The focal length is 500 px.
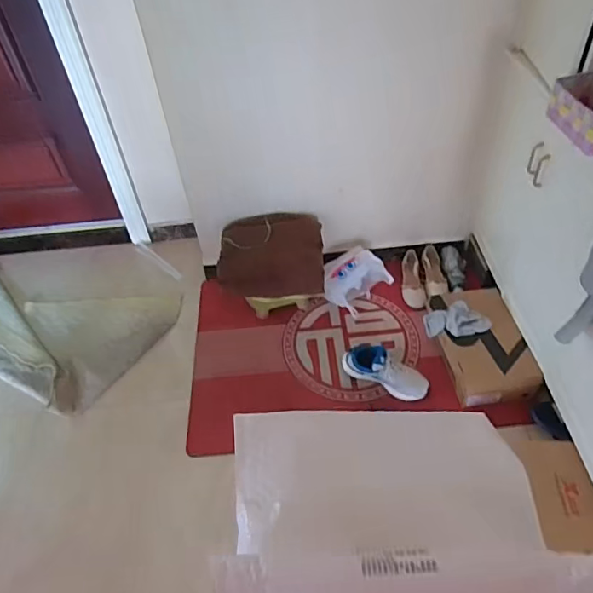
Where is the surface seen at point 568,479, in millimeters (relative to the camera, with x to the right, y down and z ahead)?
(724, 486, 1335)

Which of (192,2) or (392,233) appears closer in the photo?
(192,2)

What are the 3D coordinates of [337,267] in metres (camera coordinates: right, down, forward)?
(0.164, -0.113, 1.984)

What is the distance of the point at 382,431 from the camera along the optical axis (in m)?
0.423

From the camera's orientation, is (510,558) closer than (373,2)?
Yes

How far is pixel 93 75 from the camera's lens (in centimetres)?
184.8

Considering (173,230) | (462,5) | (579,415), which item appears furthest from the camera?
(173,230)

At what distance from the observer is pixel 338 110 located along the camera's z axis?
185.0 cm

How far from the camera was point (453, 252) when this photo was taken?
2.118 metres

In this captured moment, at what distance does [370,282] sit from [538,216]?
680 mm

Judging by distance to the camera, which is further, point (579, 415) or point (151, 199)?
point (151, 199)

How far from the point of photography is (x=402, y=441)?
41.9cm

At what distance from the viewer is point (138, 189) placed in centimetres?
221.1

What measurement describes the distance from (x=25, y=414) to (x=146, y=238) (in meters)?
0.925

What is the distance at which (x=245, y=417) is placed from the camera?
1.445 ft

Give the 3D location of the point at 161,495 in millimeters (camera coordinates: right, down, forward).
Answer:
(-406, 598, 1504)

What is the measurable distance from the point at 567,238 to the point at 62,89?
1.982m

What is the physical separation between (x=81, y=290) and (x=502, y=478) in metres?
2.141

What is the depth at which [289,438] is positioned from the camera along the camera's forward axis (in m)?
0.425

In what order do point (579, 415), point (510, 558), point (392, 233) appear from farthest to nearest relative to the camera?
1. point (392, 233)
2. point (579, 415)
3. point (510, 558)

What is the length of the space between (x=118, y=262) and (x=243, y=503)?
2061 millimetres

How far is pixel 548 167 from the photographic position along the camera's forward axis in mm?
1411

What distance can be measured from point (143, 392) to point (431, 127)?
4.697ft
